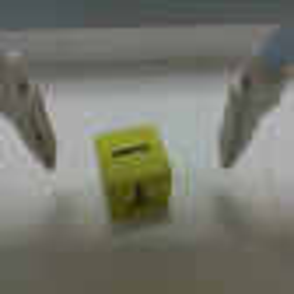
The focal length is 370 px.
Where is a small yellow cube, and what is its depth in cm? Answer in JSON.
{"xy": [134, 169], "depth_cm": 17.6}
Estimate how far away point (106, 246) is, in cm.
19.0
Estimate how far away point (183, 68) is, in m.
0.277
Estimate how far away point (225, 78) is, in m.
0.269
